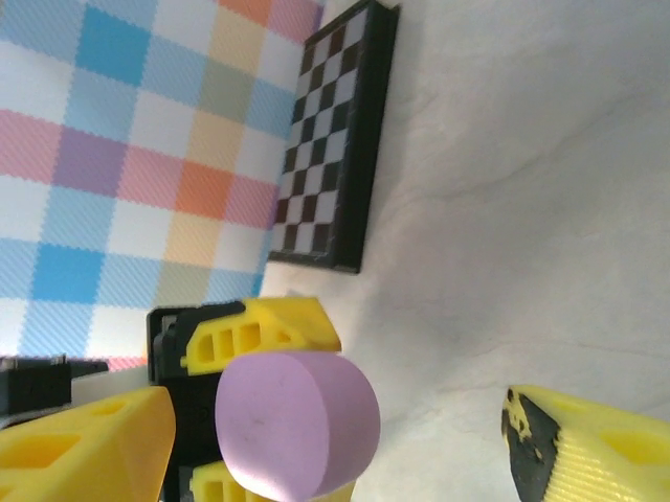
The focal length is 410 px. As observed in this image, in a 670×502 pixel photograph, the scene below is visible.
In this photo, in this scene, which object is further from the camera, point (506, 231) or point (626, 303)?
point (506, 231)

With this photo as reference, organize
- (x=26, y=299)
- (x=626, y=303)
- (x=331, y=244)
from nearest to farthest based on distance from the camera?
(x=626, y=303) < (x=331, y=244) < (x=26, y=299)

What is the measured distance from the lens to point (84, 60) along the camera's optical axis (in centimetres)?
59.2

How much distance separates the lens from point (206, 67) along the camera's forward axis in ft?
2.238

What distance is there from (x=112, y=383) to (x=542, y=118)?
1.189ft

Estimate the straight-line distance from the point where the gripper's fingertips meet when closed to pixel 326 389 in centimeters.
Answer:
1.4

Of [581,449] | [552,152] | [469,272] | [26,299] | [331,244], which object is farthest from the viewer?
[26,299]

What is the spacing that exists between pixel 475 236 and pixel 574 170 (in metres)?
0.097

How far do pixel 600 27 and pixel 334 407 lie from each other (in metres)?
0.367

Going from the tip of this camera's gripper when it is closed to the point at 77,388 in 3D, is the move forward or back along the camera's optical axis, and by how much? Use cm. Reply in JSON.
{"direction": "forward", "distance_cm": 7.3}

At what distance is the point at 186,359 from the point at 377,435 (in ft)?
0.290

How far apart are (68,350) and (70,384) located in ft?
1.929

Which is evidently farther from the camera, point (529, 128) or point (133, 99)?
point (133, 99)

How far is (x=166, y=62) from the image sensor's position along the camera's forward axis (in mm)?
649

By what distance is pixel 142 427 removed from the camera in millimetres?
80

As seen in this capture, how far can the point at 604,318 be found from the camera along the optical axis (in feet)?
0.926

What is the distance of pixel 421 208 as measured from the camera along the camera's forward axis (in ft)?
1.454

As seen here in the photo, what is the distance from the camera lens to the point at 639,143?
0.282 metres

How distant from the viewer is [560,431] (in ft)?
0.229

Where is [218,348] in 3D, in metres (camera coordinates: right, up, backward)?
(-0.043, -0.037, -0.157)

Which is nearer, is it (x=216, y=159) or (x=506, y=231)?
(x=506, y=231)

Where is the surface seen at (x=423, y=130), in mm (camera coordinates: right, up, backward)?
(105, 137, -460)

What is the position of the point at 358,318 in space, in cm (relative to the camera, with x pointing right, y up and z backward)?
(3.5, -8.0, -49.9)

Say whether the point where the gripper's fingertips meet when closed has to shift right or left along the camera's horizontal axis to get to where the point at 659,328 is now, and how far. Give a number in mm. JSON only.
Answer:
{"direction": "right", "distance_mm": 206}

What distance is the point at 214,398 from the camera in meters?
0.186

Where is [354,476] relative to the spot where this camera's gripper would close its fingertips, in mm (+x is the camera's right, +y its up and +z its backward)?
(5, -25, -16)

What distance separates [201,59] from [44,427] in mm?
717
